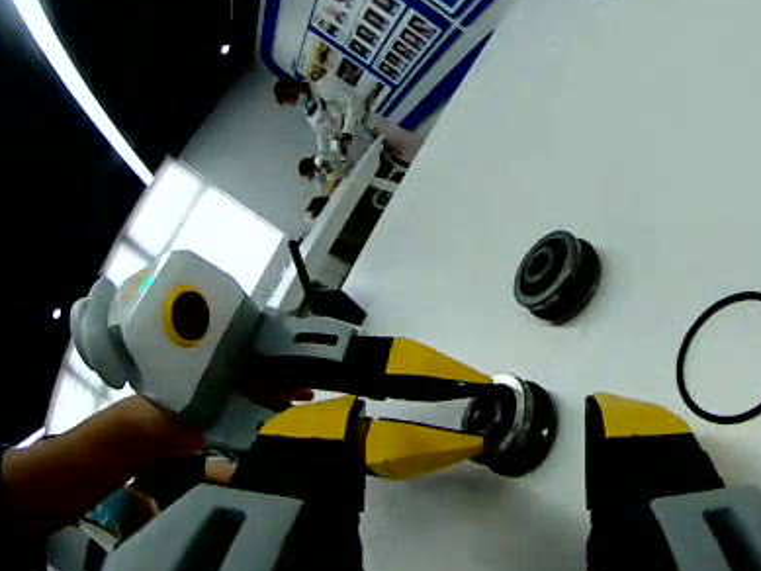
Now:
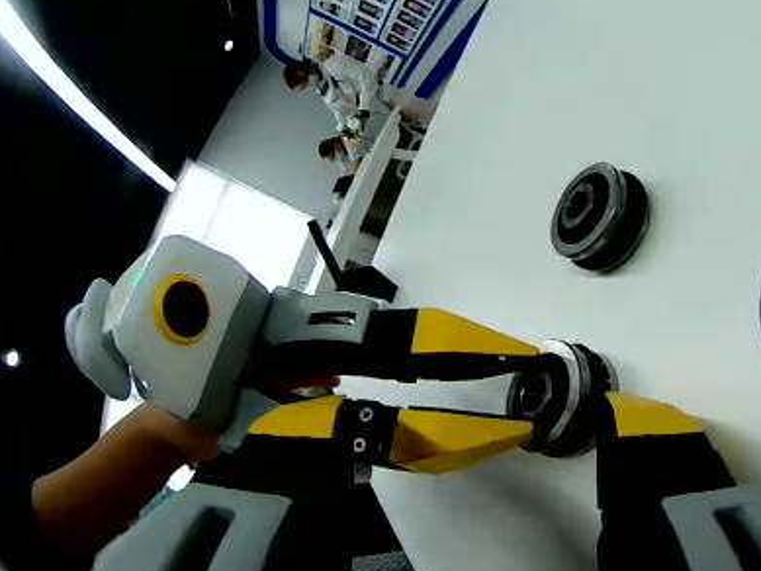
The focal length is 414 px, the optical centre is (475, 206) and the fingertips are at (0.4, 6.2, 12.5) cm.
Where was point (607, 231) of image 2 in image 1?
[561, 288]
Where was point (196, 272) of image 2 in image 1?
[201, 285]
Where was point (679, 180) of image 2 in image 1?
[628, 251]
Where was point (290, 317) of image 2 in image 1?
[278, 334]
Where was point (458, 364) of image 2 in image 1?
[424, 386]
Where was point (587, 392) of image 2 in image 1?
[529, 418]
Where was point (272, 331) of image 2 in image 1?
[262, 344]
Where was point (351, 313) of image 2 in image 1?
[333, 336]
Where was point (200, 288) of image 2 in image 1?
[204, 299]
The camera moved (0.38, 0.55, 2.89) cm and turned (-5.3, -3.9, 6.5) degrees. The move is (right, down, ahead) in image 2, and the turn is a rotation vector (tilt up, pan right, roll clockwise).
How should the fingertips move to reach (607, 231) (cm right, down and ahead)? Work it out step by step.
Same point in image 1: (561, 288)
Lens distortion: too large to triangulate
Estimated depth ≈ 14.4 cm
Right of the camera ≈ 4.8 cm
Down from the camera ≈ 0.9 cm
Offset = (right, down, depth) − fingertips = (4.8, 0.9, 14.4) − (0.4, 6.2, 12.5) = (4.4, -5.3, 1.9) cm
Between the fingers? no
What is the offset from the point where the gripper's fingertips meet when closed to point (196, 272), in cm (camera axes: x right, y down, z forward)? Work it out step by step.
Same point in image 1: (201, 285)
Lens distortion: large, but it mostly cancels out here
Without the rotation = (201, 285) rotated by (5.3, 3.9, -6.5) degrees = (252, 271)
Parallax in x = 252 − 196 = 56 px
Pixels from centre = 252 − 475 = -223 px
Depth = (focal length × move right − pixels from centre × move ahead) / parallax = (414 × 0.38 − (-223) × 2.89) / 56 = (157.32 − (-644.47)) / 56 = 801.79 / 56 = 14.3 cm
Right of the camera ≈ -11.6 cm
Down from the camera ≈ 2.8 cm
Offset = (right, down, depth) − fingertips = (-11.6, 2.8, 14.3) − (0.4, 6.2, 12.5) = (-12.0, -3.4, 1.8) cm
Between the fingers? no
